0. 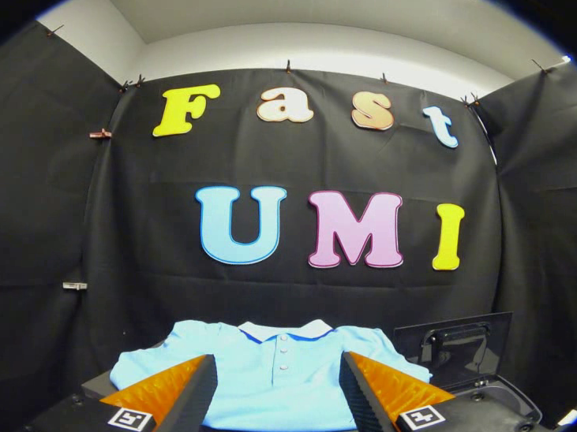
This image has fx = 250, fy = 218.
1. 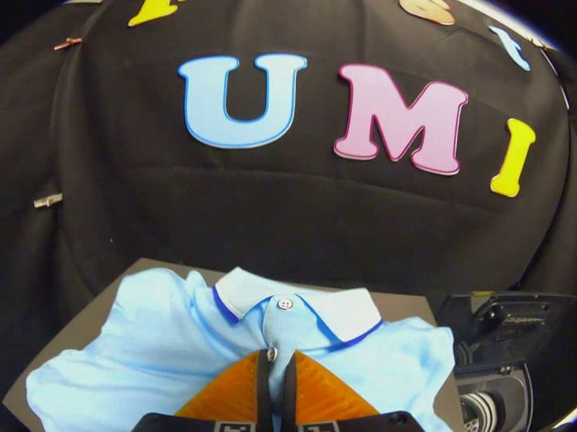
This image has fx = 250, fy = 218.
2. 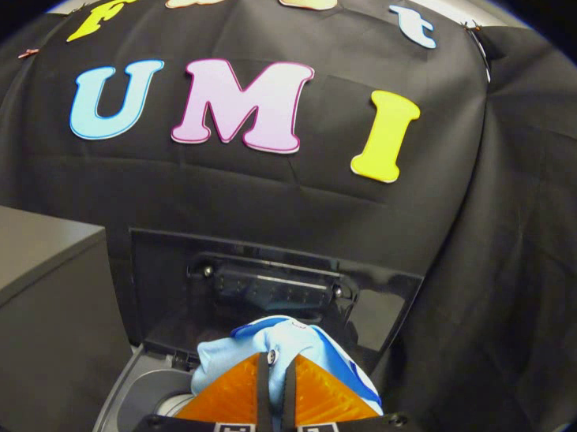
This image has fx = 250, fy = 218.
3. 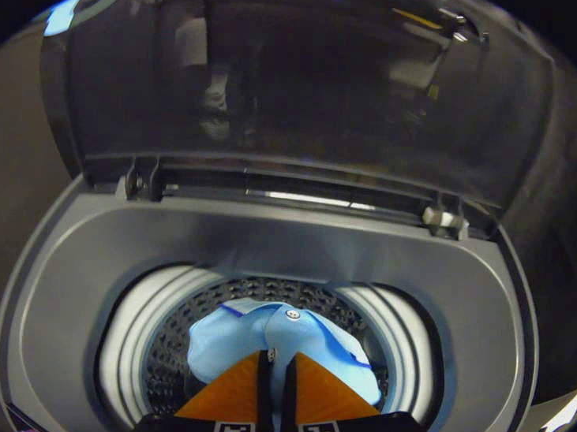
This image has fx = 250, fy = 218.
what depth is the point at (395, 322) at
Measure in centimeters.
approximately 19 cm
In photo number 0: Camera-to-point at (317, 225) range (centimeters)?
approximately 86 cm
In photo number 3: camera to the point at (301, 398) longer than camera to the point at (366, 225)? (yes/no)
no
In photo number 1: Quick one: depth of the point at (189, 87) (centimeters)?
approximately 52 cm
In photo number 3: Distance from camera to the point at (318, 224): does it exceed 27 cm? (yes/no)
no
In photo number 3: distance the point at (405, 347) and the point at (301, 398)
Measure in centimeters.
approximately 14 cm
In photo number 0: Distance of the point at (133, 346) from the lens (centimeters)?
approximately 72 cm
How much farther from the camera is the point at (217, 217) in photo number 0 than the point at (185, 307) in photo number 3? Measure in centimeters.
64 cm
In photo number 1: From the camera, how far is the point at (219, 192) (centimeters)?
approximately 65 cm
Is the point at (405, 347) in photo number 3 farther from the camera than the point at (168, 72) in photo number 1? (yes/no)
no
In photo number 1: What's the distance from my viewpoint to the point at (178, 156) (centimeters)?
approximately 61 cm
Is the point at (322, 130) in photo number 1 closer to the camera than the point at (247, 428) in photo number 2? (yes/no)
no
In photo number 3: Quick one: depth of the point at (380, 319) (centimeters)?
approximately 19 cm
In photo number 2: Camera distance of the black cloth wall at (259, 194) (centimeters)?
approximately 67 cm
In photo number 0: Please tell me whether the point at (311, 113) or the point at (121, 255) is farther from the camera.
the point at (311, 113)
